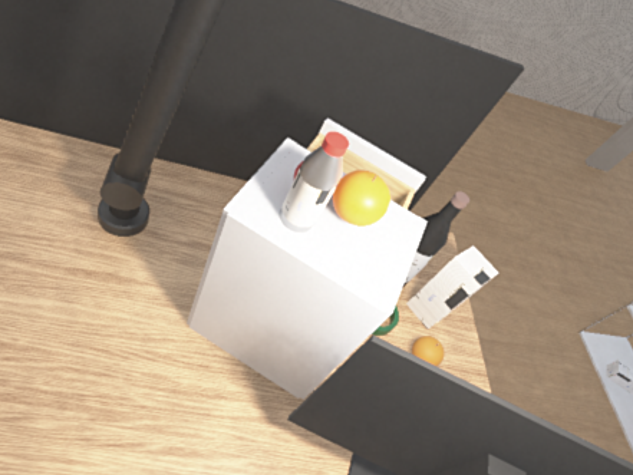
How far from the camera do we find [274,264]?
0.649 m

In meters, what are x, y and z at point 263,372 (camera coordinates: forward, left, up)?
(0.871, 0.100, -0.249)

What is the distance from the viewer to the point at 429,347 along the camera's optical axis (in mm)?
983

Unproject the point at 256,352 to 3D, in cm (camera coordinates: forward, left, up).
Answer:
(83.3, 10.8, -20.3)

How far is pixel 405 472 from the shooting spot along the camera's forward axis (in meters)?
0.771

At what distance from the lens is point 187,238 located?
3.265 feet

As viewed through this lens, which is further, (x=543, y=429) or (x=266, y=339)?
(x=266, y=339)

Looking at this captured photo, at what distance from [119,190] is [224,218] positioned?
318mm

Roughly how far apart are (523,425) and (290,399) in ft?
1.410

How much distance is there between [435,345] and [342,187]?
49.6 cm

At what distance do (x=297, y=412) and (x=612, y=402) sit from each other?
6.177 ft

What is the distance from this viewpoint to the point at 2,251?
83.5cm

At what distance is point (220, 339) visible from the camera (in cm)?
85.8

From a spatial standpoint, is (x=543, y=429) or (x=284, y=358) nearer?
(x=543, y=429)

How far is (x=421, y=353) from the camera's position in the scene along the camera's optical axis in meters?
0.985

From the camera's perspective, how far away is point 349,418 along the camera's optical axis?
695mm
